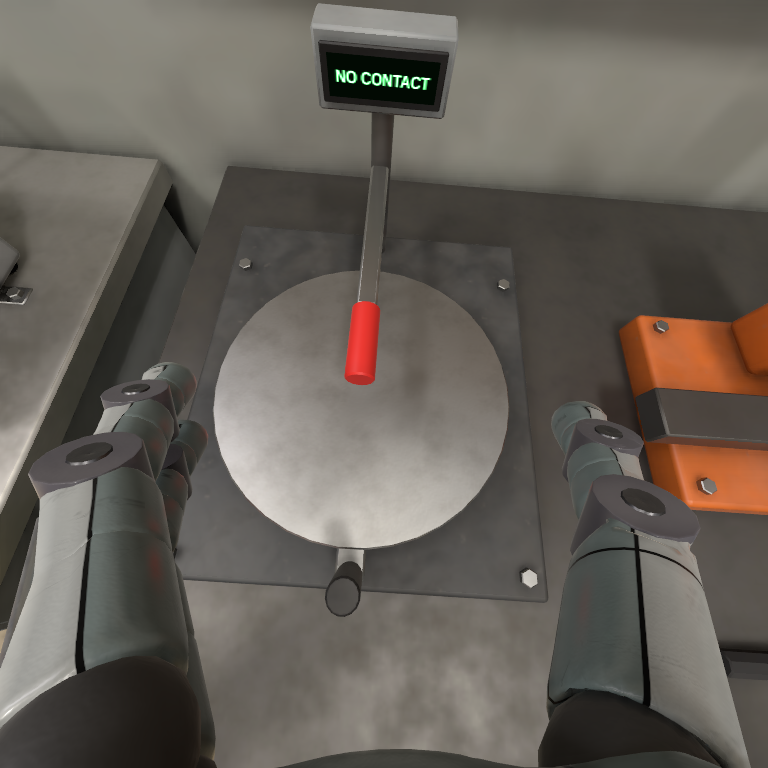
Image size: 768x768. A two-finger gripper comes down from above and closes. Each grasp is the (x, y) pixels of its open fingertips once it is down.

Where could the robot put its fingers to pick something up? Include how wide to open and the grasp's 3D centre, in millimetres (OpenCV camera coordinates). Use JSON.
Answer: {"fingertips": [[506, 576], [545, 577]], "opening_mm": 35, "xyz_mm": [128, 173, 300]}

